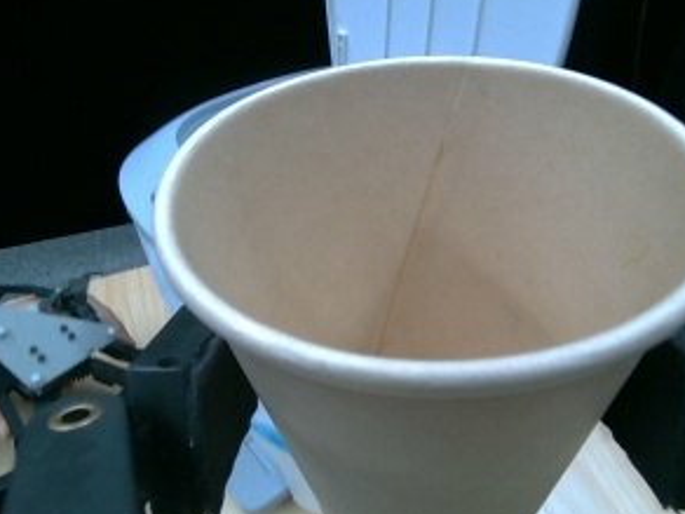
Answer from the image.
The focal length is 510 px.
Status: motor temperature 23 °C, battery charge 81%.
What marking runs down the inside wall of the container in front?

A thin brownish seam line

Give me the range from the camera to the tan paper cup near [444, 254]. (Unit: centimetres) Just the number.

12.2

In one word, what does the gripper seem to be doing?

Holding

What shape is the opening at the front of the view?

It is round, with a smooth rolled rim.

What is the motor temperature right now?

The motor temperature is 23 °C.

